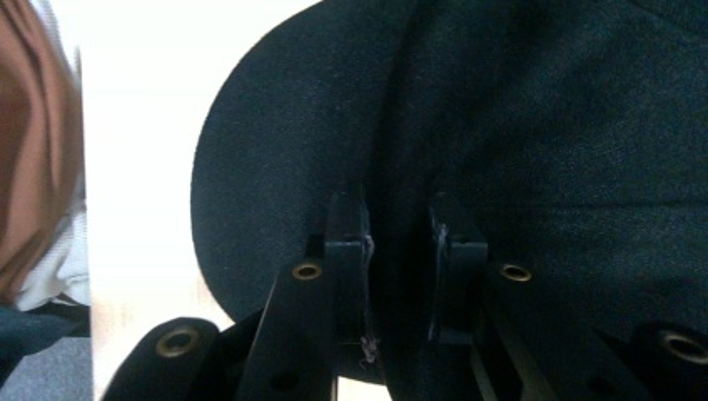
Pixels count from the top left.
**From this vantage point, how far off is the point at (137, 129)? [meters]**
0.306 meters

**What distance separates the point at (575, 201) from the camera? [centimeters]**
12.5 centimeters

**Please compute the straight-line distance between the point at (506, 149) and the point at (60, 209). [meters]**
0.400 meters

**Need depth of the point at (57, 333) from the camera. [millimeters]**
429 millimeters

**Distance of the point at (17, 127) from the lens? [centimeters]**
30.8 centimeters

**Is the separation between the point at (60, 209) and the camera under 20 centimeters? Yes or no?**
No

